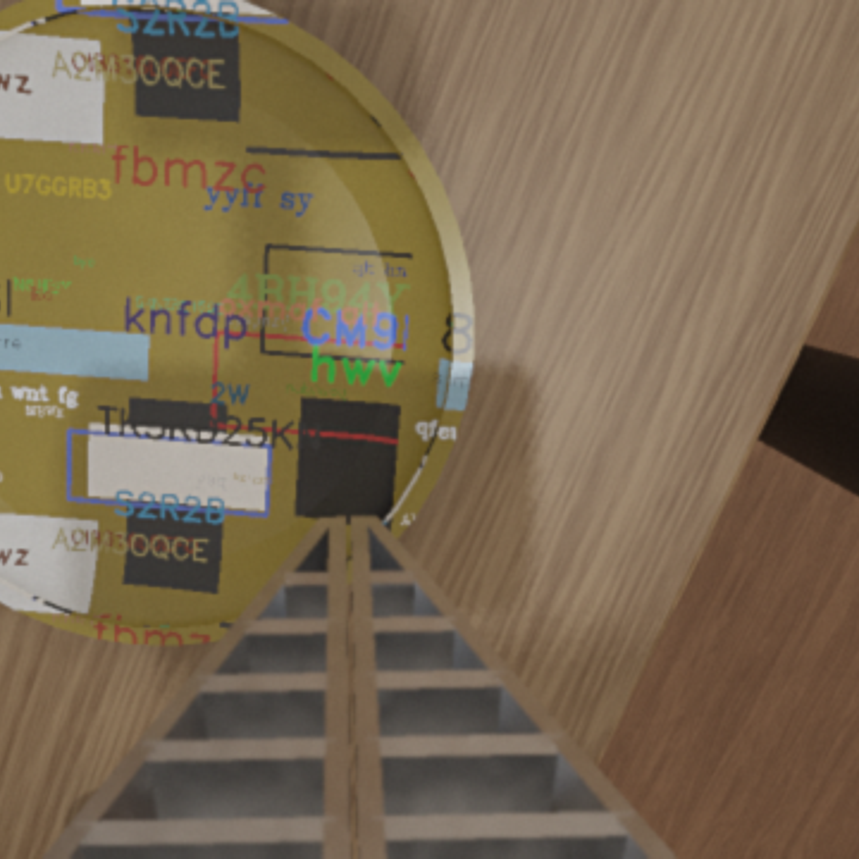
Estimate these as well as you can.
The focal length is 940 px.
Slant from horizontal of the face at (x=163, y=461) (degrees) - 0 deg
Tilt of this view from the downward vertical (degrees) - 11 deg
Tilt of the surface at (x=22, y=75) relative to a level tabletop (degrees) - 24 deg
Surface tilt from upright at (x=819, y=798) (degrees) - 90 deg
